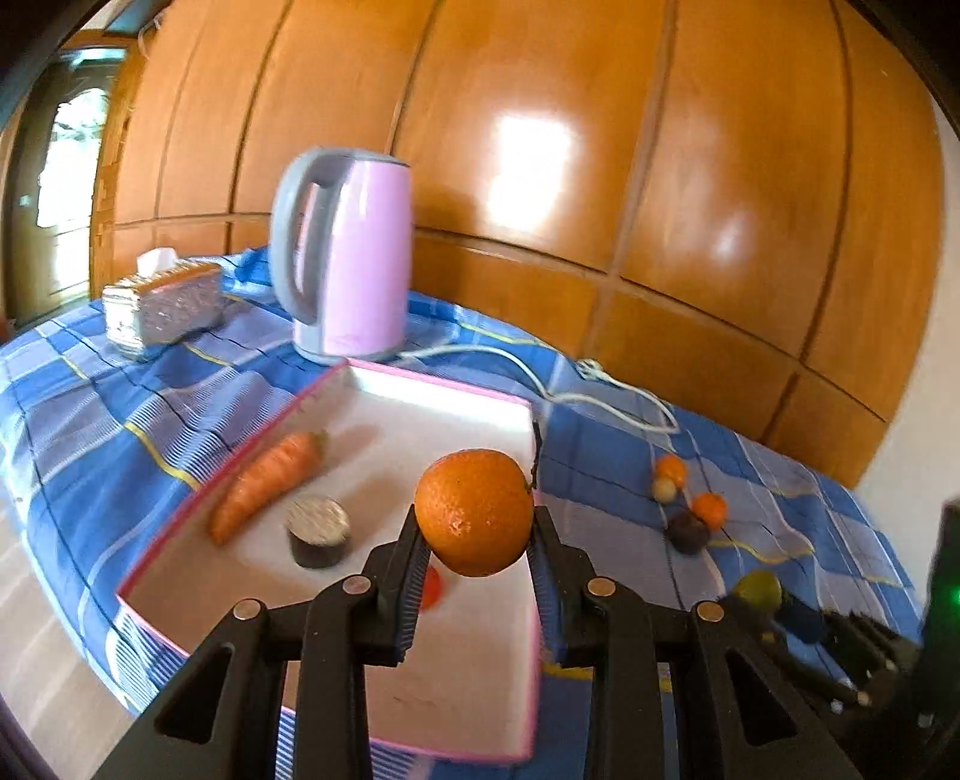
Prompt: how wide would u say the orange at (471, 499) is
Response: around 34 millimetres

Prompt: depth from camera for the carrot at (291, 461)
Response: around 208 millimetres

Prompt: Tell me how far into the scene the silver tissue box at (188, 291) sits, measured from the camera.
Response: around 357 millimetres

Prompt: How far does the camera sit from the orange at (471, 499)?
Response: around 100 millimetres

